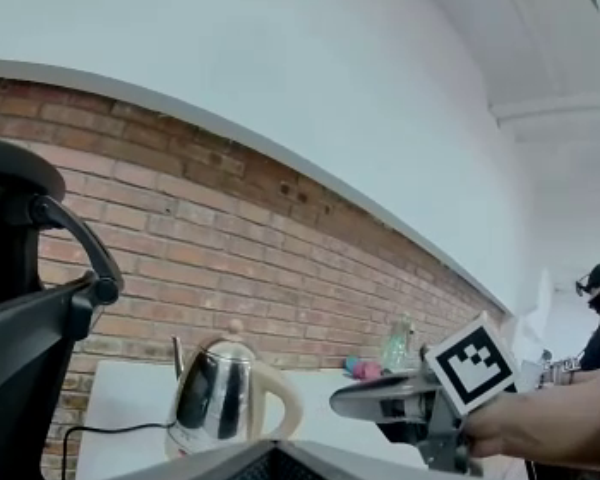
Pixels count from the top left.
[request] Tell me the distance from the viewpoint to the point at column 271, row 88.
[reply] Approx. 29.0 inches.
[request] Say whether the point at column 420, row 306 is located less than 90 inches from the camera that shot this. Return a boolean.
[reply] True
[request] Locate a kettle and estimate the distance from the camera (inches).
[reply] column 218, row 393, 12.0 inches
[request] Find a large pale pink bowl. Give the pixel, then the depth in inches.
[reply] I can't see the large pale pink bowl here.
